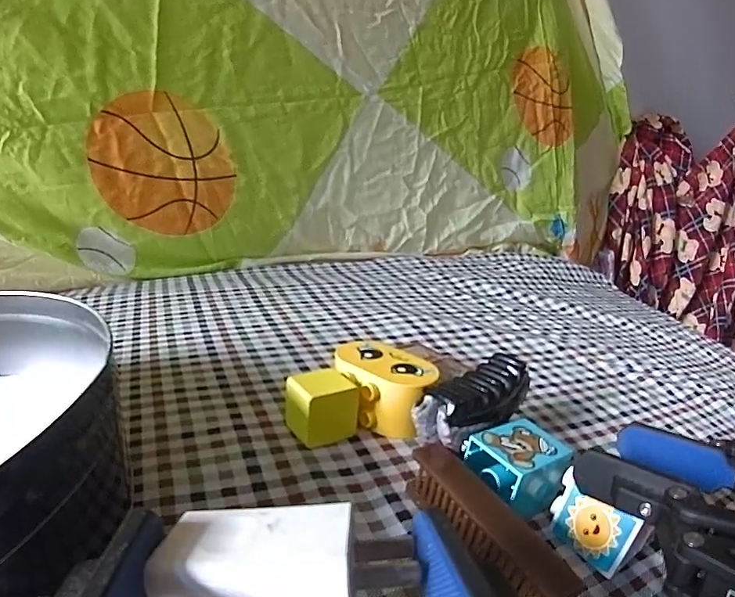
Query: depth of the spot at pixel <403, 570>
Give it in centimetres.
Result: Around 9.7 centimetres
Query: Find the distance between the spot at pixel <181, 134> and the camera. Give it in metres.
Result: Around 0.444 metres
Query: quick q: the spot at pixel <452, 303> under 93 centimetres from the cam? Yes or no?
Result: Yes
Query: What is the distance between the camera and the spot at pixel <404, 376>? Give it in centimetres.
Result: Around 24.1 centimetres
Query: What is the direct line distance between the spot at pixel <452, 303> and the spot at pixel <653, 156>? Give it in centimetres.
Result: Around 68.1 centimetres
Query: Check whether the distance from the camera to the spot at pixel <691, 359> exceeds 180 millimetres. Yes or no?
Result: Yes
